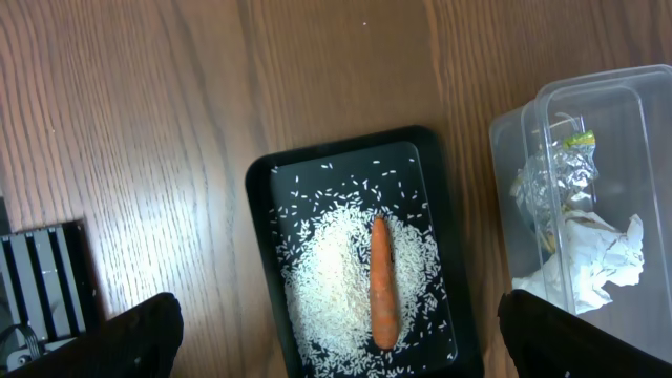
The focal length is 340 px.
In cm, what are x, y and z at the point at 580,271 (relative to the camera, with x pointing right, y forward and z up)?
(24.8, 34.7, -8.4)

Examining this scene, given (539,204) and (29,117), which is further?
(29,117)

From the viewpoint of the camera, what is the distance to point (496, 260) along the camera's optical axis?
376 millimetres

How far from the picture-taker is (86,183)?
0.34 m

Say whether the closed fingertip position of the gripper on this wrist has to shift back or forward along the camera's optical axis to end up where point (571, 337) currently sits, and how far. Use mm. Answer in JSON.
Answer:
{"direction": "back", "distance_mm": 27}

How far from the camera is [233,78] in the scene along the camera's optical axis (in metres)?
0.35

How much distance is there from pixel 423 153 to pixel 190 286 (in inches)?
10.95

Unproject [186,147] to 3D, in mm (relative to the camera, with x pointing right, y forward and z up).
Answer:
(-155, 345, 43)

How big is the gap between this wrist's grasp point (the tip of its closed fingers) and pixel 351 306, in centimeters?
27.7

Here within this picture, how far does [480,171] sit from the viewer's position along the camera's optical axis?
37.3cm

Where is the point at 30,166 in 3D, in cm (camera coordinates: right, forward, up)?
(-30.3, 33.2, 2.3)

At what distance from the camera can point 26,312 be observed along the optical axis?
312 millimetres

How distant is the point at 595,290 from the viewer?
1.153ft

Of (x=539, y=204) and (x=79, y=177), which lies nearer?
(x=539, y=204)

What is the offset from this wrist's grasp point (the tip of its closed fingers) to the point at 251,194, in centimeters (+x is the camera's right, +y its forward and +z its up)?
(-8.6, 24.5, 2.9)

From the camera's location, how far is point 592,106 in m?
0.33

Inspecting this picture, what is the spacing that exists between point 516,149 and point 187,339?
0.38 meters

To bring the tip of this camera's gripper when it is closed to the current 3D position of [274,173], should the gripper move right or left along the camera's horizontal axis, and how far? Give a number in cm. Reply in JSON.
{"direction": "left", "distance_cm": 6.5}

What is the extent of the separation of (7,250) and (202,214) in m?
0.17

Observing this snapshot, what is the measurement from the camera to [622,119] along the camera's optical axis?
12.89 inches

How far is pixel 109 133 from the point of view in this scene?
338 millimetres

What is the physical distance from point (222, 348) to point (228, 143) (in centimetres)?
21.2

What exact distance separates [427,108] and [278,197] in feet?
0.61

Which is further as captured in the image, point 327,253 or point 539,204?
point 327,253

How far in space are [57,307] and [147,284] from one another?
3.01 inches
